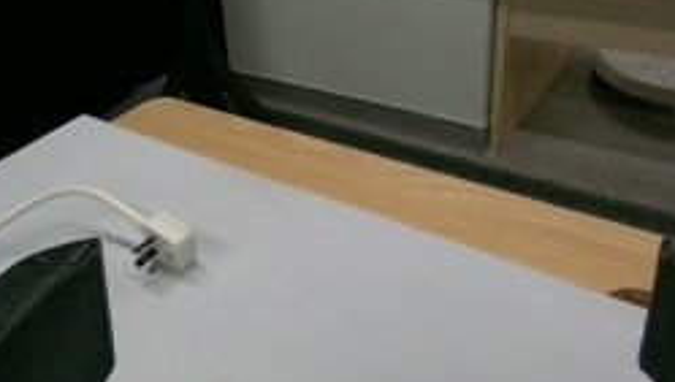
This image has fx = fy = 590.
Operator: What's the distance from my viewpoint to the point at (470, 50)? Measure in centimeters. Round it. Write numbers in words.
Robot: one hundred forty-six centimetres
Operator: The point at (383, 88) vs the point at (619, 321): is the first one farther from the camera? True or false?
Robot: true
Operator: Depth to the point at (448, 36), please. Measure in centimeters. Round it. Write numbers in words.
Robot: one hundred forty-seven centimetres
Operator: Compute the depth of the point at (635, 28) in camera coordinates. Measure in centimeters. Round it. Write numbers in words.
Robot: one hundred twenty-five centimetres
